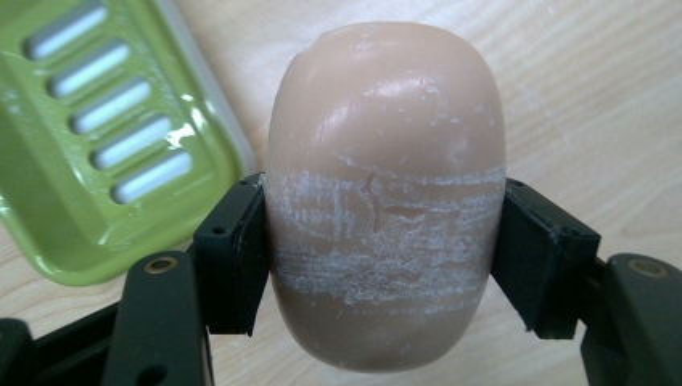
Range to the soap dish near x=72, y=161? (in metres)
0.147 meters from the camera.
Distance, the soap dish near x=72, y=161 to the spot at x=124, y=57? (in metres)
Estimated: 0.050 meters.
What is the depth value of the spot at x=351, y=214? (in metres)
0.072 meters or so.
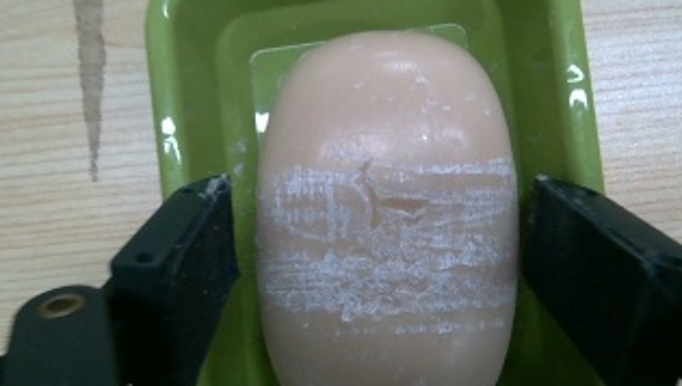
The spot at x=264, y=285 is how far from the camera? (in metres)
Roughly 0.085 meters.
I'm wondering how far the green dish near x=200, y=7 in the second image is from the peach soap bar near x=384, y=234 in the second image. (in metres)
About 0.071 meters.
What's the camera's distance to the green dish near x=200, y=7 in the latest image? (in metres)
Estimated at 0.109 meters.
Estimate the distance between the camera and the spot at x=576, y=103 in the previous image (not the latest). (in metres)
The spot at x=576, y=103 in the previous image (not the latest) sits about 0.149 meters away.
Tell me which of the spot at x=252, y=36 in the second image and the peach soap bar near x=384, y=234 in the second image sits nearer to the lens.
The peach soap bar near x=384, y=234 in the second image is the nearer one.
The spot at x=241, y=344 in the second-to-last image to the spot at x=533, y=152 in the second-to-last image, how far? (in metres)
About 0.168 meters apart.
